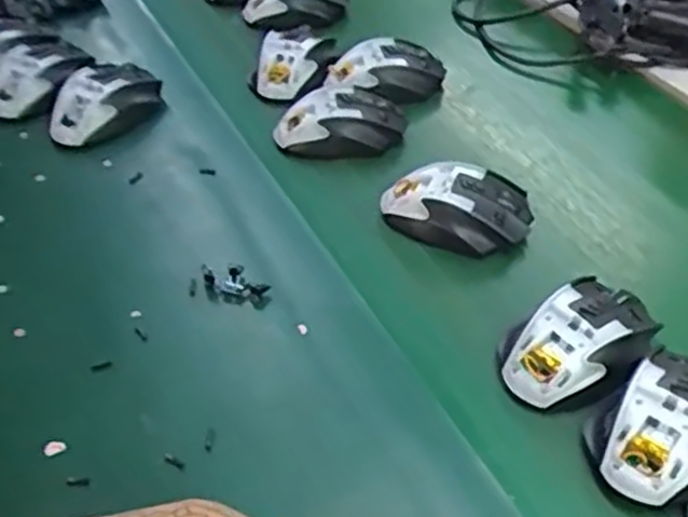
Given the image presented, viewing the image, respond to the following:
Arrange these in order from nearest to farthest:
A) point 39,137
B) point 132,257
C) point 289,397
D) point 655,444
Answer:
point 655,444 < point 289,397 < point 132,257 < point 39,137

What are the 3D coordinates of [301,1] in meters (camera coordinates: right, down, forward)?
(-0.047, -0.285, 0.875)

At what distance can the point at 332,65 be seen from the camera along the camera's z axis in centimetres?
77.4

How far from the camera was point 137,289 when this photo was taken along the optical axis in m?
0.565

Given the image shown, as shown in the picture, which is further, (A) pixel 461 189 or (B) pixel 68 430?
(A) pixel 461 189

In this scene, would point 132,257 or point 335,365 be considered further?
point 132,257

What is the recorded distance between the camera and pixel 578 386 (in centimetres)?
49.3

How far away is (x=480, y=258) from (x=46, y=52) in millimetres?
457

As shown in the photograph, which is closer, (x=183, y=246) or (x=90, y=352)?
(x=90, y=352)

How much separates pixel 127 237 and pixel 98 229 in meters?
0.027

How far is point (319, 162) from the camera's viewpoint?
2.324ft

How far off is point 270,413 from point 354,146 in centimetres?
29.0

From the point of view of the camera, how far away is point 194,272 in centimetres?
56.6

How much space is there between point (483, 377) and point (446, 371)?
26 mm

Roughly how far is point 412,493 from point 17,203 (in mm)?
400

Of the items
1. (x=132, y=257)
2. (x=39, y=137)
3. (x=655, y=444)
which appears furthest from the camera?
(x=39, y=137)

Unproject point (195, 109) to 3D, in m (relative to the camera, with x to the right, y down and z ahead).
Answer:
(-0.151, -0.151, 0.796)

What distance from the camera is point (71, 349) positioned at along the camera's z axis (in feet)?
1.739

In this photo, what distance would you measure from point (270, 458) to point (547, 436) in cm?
17.4

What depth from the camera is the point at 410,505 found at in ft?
1.456

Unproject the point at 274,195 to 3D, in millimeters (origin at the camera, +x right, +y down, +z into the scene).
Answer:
(-59, -53, 669)

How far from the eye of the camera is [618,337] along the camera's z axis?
0.500 metres

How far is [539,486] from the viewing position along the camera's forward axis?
47.0 centimetres
